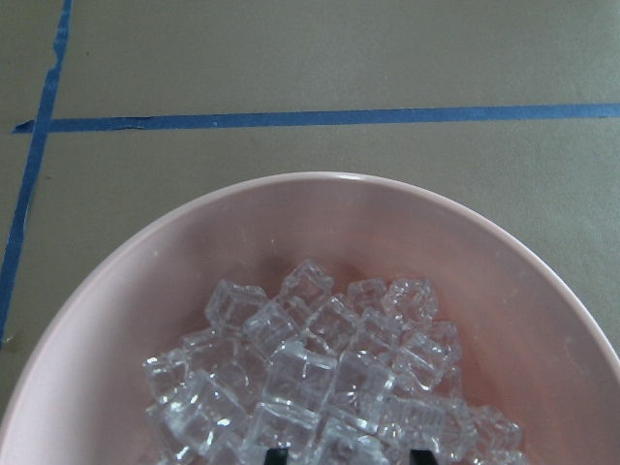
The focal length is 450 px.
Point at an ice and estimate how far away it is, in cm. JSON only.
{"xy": [362, 383], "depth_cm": 19.0}
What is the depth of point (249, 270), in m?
0.211
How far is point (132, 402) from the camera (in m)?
0.193
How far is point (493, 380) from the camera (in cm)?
19.7
